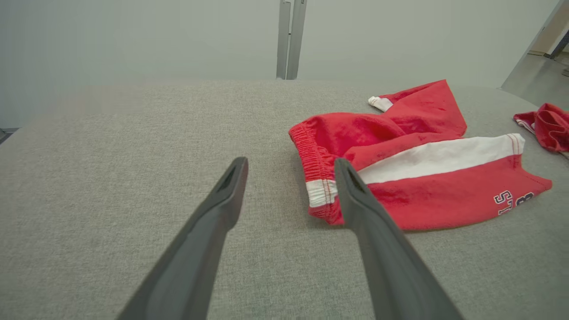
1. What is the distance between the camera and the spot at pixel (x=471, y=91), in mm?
503 mm
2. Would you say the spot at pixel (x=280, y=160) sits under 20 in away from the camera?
Yes
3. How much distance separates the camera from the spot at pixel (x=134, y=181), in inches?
8.7 in
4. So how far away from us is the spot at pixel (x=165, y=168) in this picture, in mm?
237 mm
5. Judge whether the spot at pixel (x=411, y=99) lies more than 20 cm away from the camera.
Yes
